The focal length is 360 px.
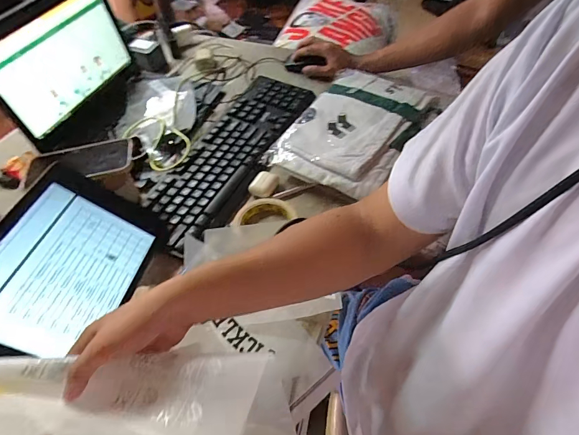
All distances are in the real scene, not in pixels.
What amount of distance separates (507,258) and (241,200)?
41.8 cm

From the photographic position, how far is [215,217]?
0.562 metres

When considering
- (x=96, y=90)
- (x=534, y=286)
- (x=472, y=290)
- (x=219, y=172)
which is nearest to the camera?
(x=534, y=286)

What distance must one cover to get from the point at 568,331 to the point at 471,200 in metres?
0.099

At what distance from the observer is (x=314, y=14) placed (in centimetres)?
118.5

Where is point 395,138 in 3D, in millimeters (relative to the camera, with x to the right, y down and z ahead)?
(172, -128, 588)

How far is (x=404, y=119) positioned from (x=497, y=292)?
16.84 inches

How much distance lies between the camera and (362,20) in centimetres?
113.4

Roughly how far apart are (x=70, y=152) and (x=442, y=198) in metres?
0.523

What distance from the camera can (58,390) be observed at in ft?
1.046

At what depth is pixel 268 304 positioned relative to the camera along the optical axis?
0.381m

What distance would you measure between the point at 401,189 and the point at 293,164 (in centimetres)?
29.4

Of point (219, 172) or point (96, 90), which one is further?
point (96, 90)

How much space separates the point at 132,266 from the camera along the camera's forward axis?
47.8cm

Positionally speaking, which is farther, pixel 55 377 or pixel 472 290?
pixel 55 377

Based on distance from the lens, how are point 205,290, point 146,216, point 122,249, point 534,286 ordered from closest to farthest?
point 534,286 < point 205,290 < point 122,249 < point 146,216

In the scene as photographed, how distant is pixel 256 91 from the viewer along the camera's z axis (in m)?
0.755

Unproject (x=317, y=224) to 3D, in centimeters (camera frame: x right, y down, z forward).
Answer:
(2.9, 0.8, 37.9)

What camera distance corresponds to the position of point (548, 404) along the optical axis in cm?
23.1

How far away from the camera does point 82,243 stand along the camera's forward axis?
453 millimetres

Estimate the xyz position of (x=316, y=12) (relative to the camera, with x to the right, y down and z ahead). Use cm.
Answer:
(8.9, -67.2, 118.8)

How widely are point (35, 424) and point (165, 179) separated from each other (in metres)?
0.406

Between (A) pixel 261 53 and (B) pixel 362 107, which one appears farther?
(A) pixel 261 53
